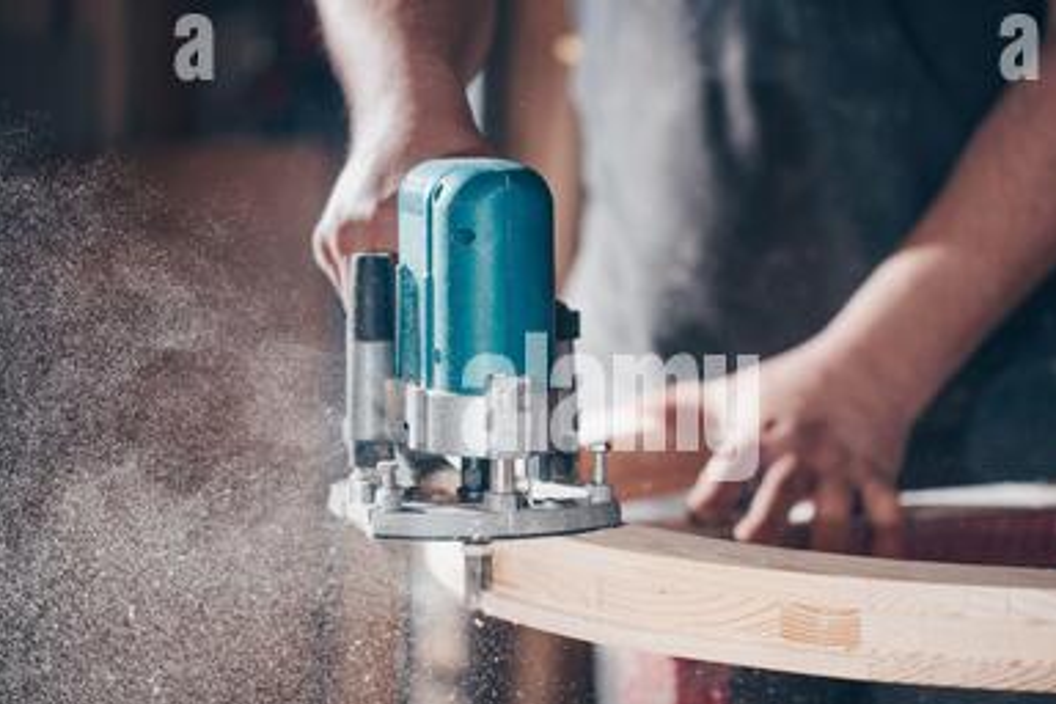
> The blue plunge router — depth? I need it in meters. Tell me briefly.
Somewhere near 1.72 m.
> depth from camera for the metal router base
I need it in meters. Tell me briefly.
Somewhere near 1.74 m.
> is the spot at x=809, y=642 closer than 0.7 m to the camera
no
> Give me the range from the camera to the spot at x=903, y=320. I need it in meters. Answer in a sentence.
I'd estimate 2.08 m.
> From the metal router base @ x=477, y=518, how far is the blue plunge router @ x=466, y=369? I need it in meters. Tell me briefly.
0.09 m
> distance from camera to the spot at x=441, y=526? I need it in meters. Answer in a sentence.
I'd say 1.73 m.
